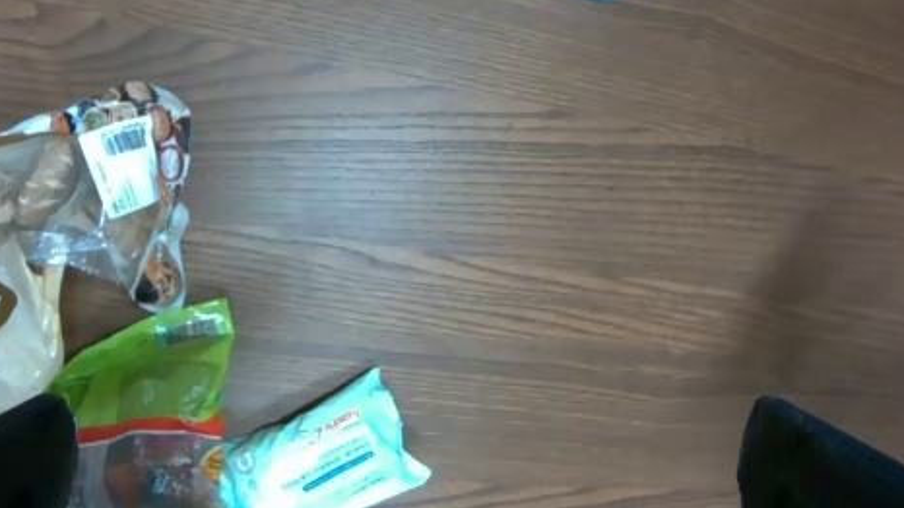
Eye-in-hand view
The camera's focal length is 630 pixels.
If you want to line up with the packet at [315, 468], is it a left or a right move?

Left, I think.

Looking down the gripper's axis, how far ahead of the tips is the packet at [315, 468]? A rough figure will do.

215 mm or so.

